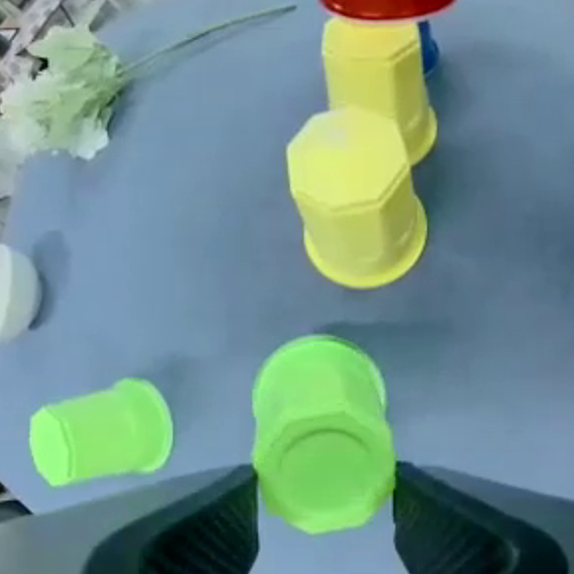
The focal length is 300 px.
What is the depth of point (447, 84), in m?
0.174
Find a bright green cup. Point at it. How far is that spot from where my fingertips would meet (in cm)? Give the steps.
Where the fingertips would meet: pixel (342, 460), depth ≈ 11.0 cm
Bright green cup: pixel (320, 437), depth ≈ 9.0 cm
Ahead = object depth - fingertip depth = 9.0 - 11.0 = -2.0 cm
Right of the fingertips ≈ -0.8 cm
Down from the fingertips ≈ -1.7 cm
Total distance = sqrt(ahead^2 + right^2 + down^2) = sqrt((-2.0)^2 + (-0.8)^2 + (-1.7)^2) = 2.7 cm
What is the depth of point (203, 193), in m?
0.210
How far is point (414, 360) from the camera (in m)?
0.167
